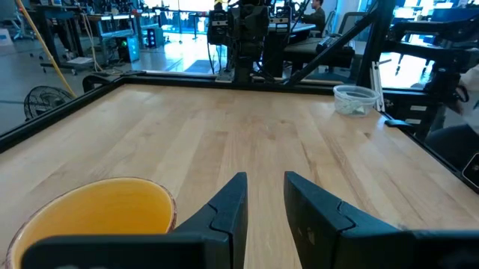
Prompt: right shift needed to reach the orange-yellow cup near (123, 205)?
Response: No

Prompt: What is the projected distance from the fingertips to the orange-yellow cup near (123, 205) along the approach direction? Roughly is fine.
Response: 5cm

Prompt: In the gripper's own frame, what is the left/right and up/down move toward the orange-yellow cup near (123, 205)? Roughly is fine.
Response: 10cm to the left, 5cm down

